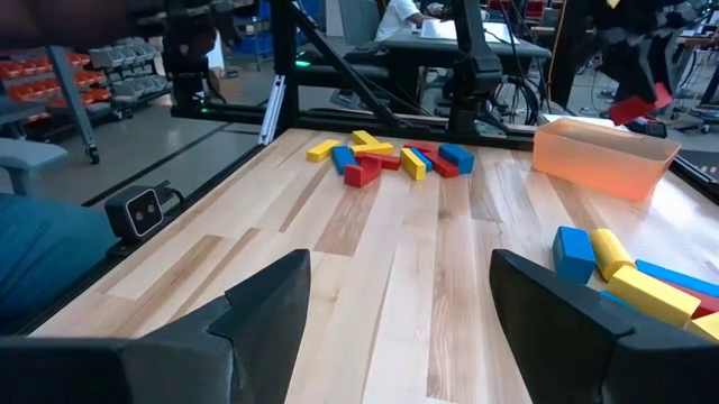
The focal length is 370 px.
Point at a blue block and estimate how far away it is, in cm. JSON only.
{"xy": [573, 251], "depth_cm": 36.0}
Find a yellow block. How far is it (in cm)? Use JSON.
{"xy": [657, 299], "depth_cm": 31.4}
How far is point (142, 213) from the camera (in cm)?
39.5
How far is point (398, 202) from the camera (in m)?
0.505
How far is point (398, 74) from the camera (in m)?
1.081
